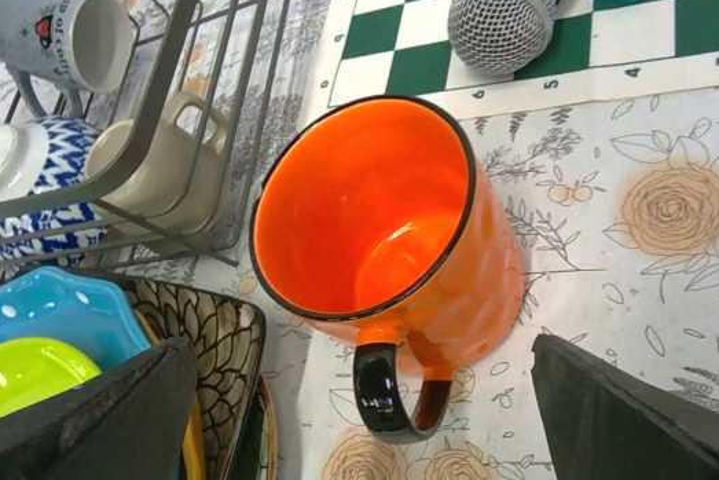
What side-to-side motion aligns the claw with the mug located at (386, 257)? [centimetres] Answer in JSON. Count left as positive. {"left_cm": -1.1}
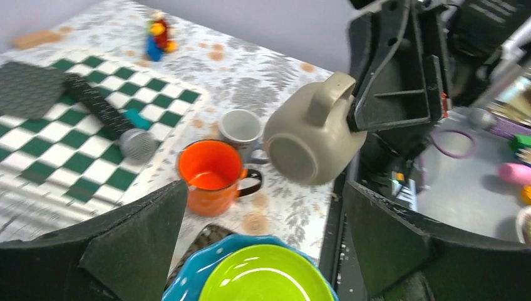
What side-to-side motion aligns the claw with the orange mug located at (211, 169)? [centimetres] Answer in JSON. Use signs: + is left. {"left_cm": 9.0}
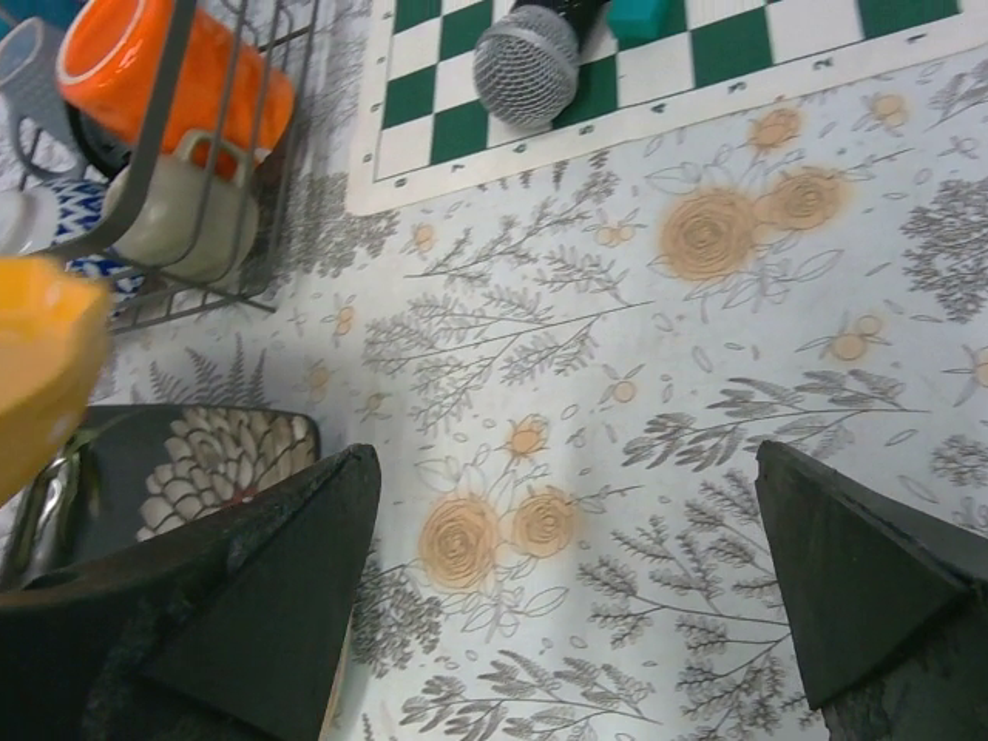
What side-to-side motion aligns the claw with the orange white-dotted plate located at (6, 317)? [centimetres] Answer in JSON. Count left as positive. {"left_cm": 18.5}
